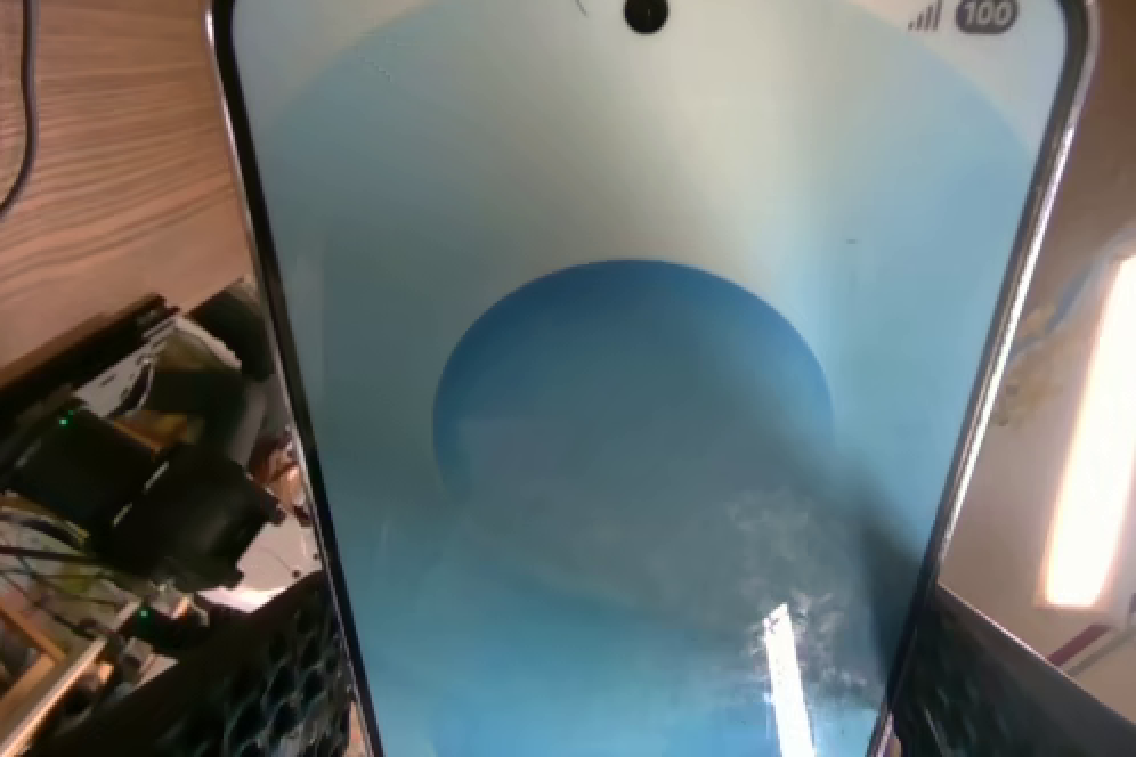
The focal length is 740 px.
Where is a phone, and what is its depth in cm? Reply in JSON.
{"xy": [648, 172], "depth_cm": 6.5}
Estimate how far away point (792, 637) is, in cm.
8.8
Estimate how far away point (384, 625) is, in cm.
8.8
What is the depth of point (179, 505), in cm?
44.8
